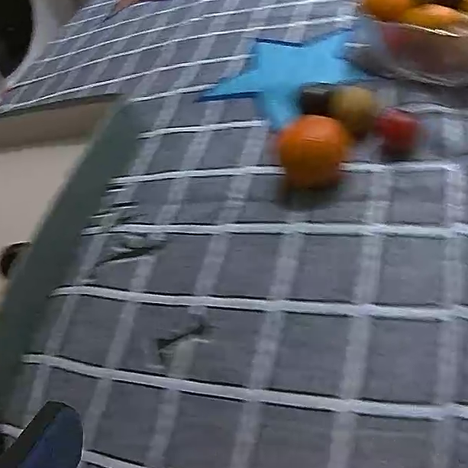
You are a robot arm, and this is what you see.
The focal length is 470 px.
The physical width of the orange-yellow fruit at x=311, y=149 comes out to 34 millimetres.
